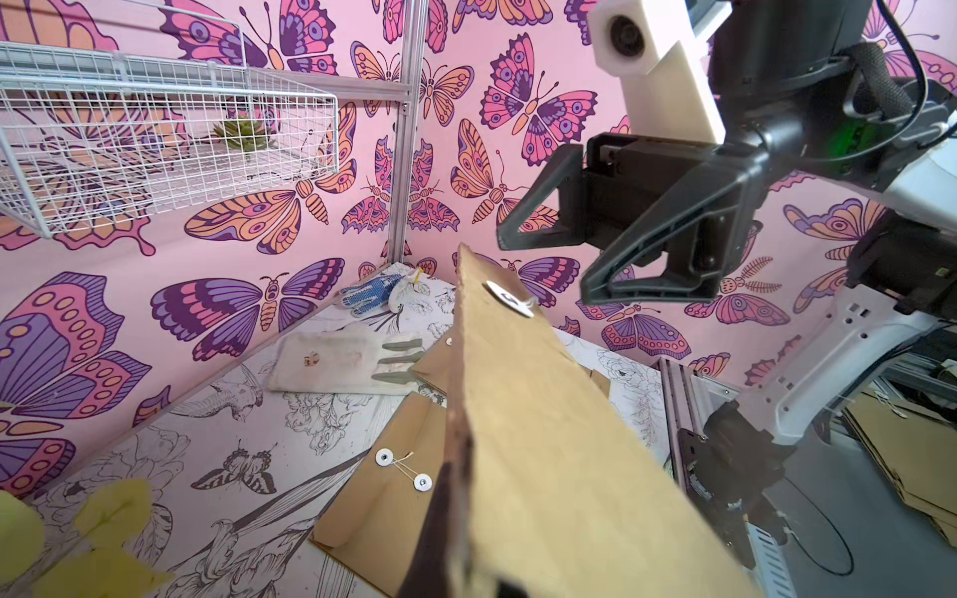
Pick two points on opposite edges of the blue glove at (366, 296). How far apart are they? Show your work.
True size ~ 12.7 cm
Endpoints: (343, 305), (394, 287)
Apparent size = sqrt((394 - 343)**2 + (305 - 287)**2) = 54 px
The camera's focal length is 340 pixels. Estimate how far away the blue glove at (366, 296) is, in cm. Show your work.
Distance = focal length * true size / apparent size = 340 * 12.7 / 54 = 80.0 cm
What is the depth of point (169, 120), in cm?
40.1
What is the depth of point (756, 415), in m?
0.443
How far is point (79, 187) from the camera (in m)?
0.342
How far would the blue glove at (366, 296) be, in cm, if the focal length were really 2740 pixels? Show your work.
Distance = focal length * true size / apparent size = 2740 * 12.7 / 54 = 644.4 cm
